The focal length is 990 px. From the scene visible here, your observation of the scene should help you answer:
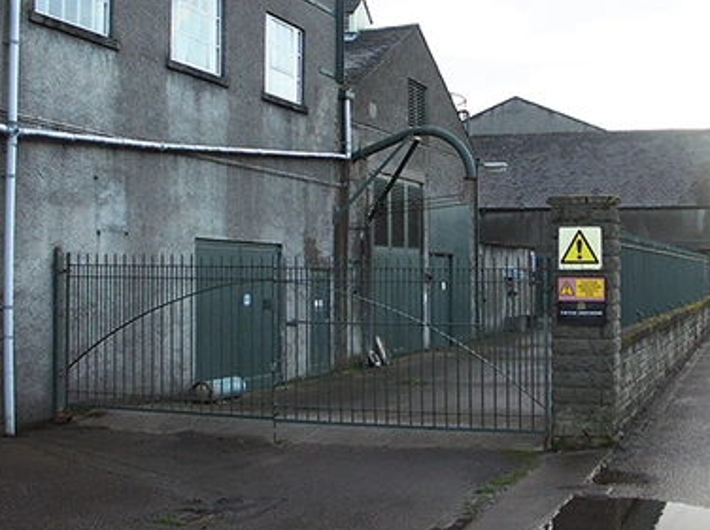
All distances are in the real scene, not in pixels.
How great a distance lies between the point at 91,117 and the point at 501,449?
5.99m

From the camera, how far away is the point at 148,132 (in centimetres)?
1246

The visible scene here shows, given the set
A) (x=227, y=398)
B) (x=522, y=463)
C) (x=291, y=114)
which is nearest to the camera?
(x=522, y=463)

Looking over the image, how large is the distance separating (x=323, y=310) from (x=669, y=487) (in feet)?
29.7

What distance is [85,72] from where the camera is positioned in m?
11.5

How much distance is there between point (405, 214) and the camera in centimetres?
1983

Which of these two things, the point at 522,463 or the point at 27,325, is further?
the point at 27,325

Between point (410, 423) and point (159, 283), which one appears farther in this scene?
point (159, 283)

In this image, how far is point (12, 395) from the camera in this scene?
10512mm

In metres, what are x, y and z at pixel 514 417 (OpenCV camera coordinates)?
(1.82, 1.74, 11.25)

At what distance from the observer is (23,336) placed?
1075cm

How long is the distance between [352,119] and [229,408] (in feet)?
22.7

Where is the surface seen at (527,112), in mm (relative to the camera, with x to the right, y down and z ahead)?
(9766, -8644, 54741)

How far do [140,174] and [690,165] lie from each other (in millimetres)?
37115

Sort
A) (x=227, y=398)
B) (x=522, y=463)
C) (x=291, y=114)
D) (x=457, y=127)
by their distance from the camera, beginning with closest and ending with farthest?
1. (x=522, y=463)
2. (x=227, y=398)
3. (x=291, y=114)
4. (x=457, y=127)

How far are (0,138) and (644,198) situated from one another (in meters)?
37.1

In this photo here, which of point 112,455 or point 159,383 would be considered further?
point 159,383

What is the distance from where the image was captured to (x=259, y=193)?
578 inches

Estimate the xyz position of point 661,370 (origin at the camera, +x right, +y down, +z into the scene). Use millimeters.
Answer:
(4597, 1588, 14573)

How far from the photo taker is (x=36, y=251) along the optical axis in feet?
35.6

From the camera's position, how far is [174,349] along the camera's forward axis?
12750mm

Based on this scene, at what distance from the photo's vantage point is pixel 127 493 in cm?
820

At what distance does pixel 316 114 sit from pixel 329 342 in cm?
395
